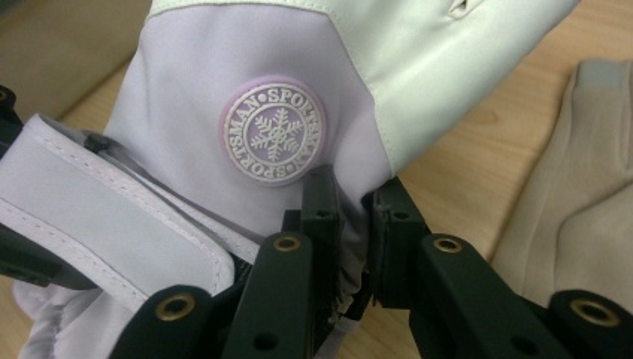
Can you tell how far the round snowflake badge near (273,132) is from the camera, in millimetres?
89mm
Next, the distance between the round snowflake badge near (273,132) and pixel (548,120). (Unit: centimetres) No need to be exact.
19cm
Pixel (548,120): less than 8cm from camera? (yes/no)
no
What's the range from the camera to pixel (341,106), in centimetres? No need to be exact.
9cm
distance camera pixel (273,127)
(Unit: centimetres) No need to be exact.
9cm
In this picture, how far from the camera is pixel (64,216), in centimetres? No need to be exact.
9cm
